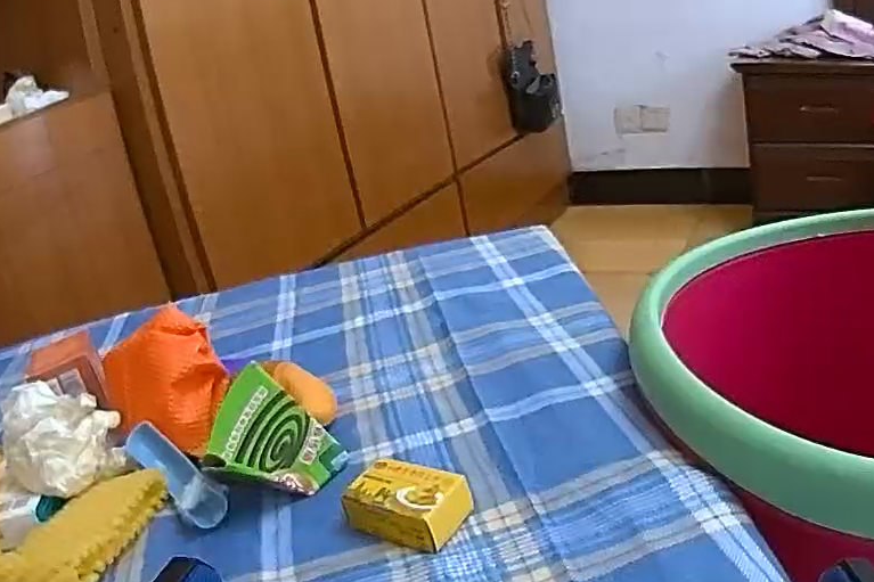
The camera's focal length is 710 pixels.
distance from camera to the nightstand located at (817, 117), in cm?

About 167.9 centimetres.

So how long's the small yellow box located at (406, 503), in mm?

About 47 millimetres.

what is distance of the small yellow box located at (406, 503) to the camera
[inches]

About 9.6 inches.

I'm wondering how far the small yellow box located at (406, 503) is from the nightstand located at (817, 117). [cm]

About 179.2 centimetres.

